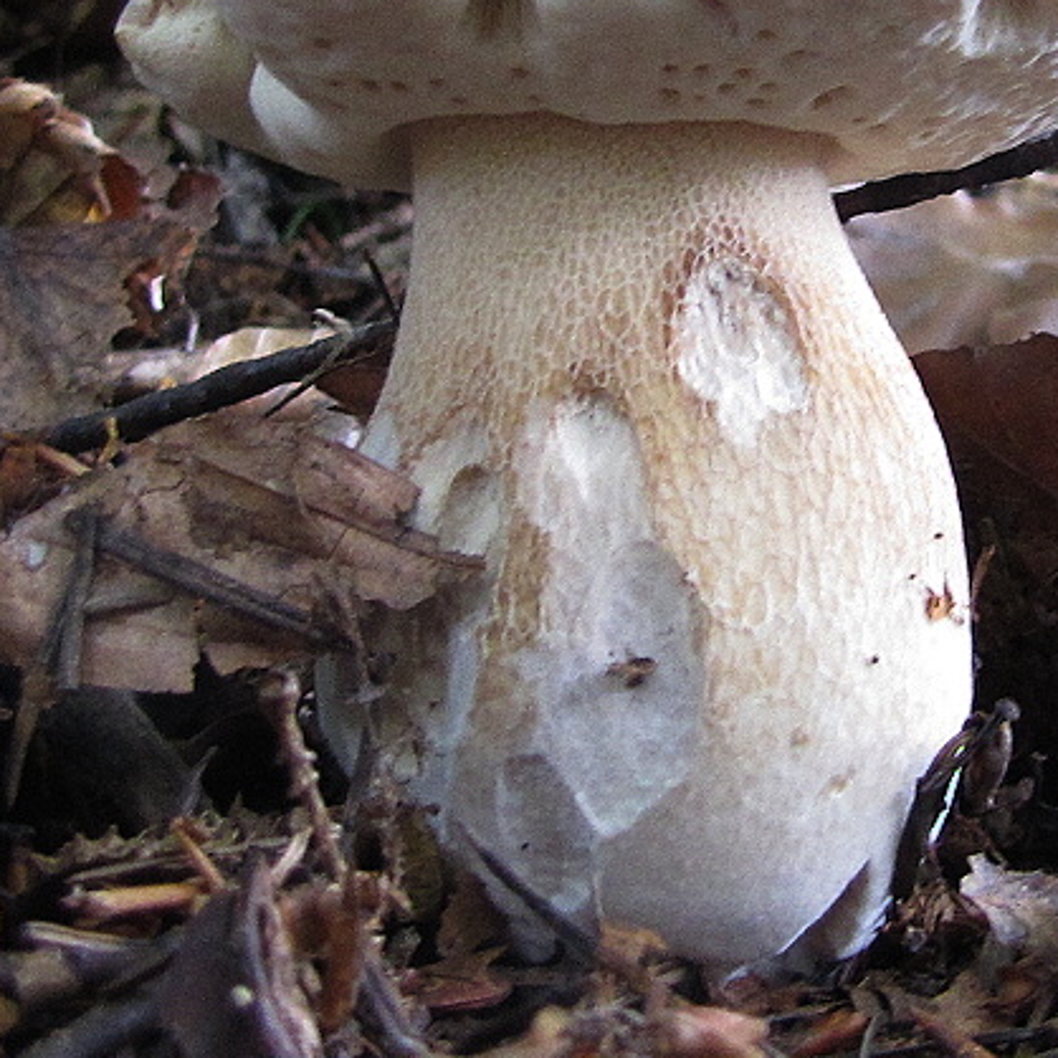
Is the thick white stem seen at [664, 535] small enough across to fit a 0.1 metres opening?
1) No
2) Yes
2) Yes

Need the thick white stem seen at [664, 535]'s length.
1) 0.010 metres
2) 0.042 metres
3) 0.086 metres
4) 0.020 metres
3) 0.086 metres

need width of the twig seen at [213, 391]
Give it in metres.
0.005 metres

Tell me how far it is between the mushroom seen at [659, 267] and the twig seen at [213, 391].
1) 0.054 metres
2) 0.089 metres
1) 0.054 metres

